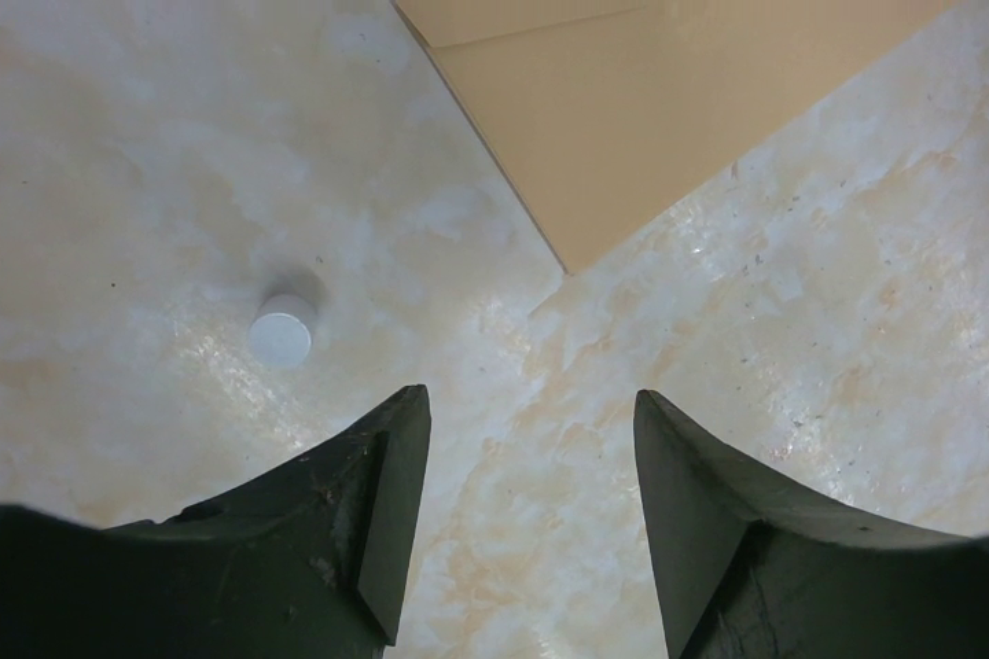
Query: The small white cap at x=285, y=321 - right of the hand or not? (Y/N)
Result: N
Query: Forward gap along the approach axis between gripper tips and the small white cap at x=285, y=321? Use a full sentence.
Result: Counting only the direction the gripper points, the small white cap at x=285, y=321 is ahead of the jaw tips by 4.2 cm.
